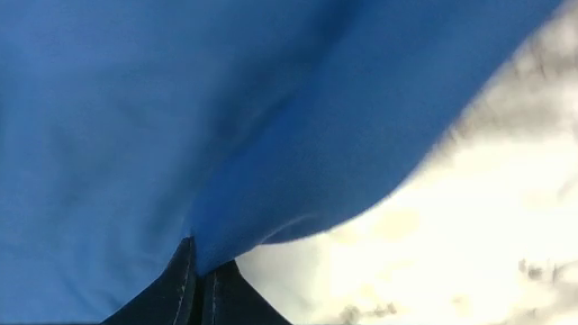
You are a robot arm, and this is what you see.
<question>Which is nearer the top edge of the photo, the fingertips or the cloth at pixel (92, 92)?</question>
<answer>The cloth at pixel (92, 92).</answer>
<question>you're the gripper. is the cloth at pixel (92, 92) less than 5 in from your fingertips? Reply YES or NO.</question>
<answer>YES.</answer>
